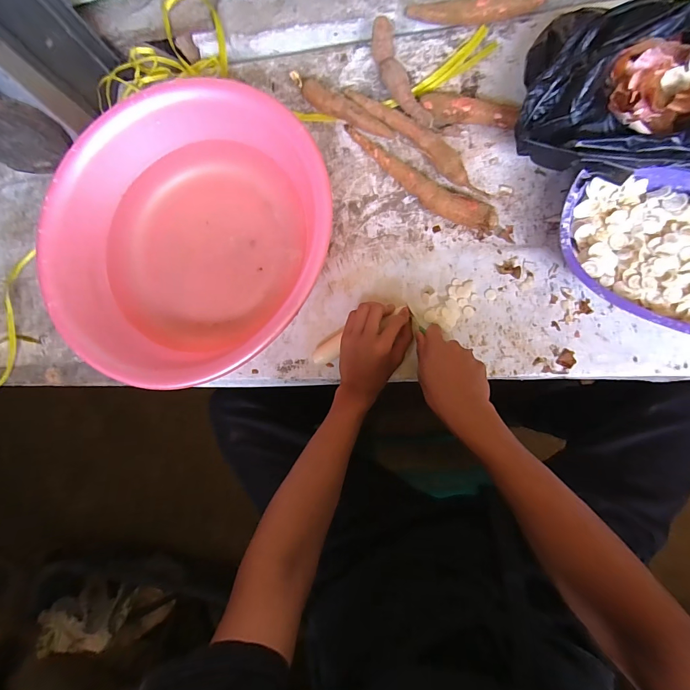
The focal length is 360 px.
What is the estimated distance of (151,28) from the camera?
0.62 meters

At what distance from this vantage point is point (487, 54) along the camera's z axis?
0.55m

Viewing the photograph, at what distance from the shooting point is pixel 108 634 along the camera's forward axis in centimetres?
84.9

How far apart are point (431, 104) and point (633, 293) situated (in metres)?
0.38

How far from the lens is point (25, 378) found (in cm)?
63.8

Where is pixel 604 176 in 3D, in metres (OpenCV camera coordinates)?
(0.320, -0.207, 0.441)

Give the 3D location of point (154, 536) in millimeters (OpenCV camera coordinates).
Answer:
(-585, 587, 1097)

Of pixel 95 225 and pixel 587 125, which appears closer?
pixel 587 125

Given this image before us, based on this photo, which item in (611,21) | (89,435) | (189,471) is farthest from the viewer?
(89,435)

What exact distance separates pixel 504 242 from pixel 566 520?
1.181 feet

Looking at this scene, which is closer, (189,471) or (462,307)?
(462,307)

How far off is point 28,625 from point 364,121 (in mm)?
1634

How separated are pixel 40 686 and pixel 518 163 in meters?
1.68

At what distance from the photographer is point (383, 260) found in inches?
21.24

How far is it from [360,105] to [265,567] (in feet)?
2.01

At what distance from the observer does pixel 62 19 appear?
0.56 meters

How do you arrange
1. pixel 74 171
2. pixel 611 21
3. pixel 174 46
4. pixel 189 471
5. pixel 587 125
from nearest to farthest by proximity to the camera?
pixel 611 21, pixel 587 125, pixel 74 171, pixel 174 46, pixel 189 471

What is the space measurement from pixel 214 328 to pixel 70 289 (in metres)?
0.21

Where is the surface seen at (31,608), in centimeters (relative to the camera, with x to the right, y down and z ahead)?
(-95.9, 80.7, 109.4)

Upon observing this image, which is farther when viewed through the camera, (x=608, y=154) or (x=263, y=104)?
(x=263, y=104)

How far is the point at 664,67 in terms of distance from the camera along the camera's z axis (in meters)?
0.43

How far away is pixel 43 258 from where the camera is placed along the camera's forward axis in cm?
51.9

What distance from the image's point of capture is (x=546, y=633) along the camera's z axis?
0.37 metres
